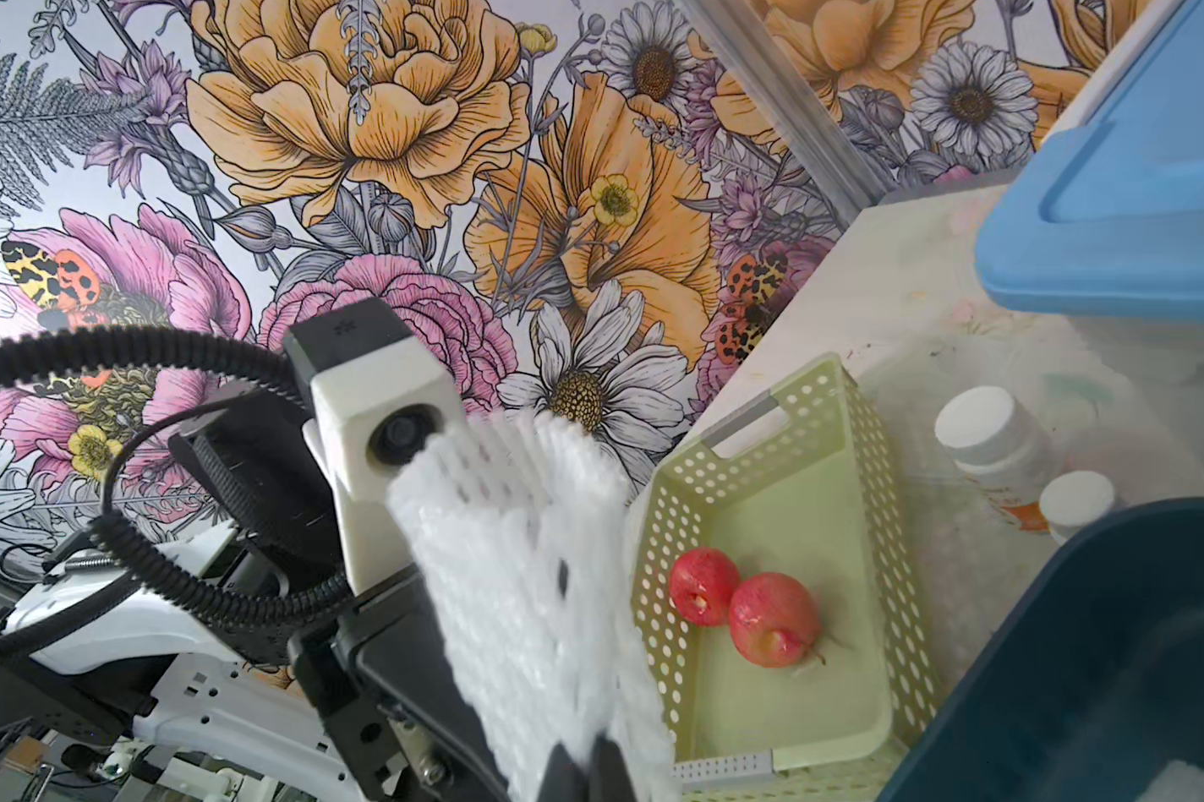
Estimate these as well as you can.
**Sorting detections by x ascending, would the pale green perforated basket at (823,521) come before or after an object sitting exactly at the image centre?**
After

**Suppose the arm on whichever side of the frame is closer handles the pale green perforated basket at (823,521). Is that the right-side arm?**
Yes

